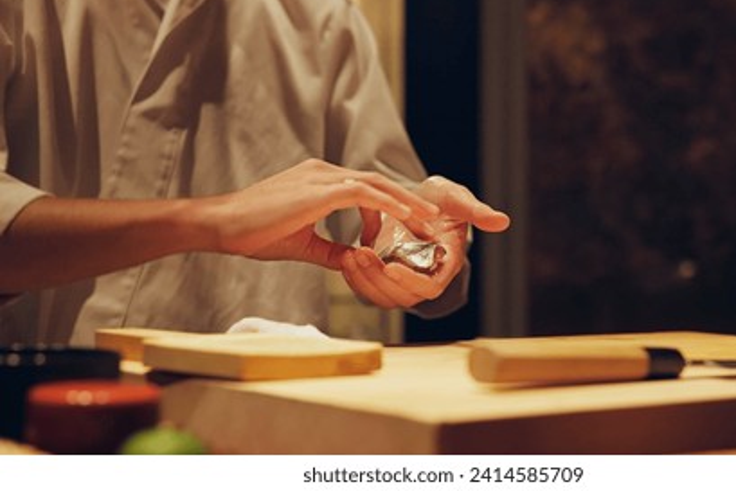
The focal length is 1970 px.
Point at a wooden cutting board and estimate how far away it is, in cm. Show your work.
Position in the image: (243, 353)
Edge pixels: (96, 346), (380, 360)
Size in pixels = sqrt((380 - 96)^2 + (360 - 346)^2) = 284 px
Actual size: about 19.0 cm
Distance = focal length * actual size / size in pixels = 1970 * 19.0 / 284 = 131.8 cm
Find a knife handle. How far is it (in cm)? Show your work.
Position in the image: (569, 362)
Edge pixels: (468, 360), (684, 364)
Size in pixels = sqrt((684 - 468)^2 + (364 - 360)^2) = 216 px
Actual size: about 13.8 cm
Distance = focal length * actual size / size in pixels = 1970 * 13.8 / 216 = 125.9 cm
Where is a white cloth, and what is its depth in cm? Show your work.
Position in the image: (274, 328)
Edge pixels: (231, 326), (328, 337)
Size in pixels = sqrt((328 - 231)^2 + (337 - 326)^2) = 98 px
Actual size: about 7.6 cm
Distance = focal length * actual size / size in pixels = 1970 * 7.6 / 98 = 152.8 cm
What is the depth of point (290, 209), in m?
1.530
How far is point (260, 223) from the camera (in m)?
1.533
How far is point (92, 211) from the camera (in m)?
1.668
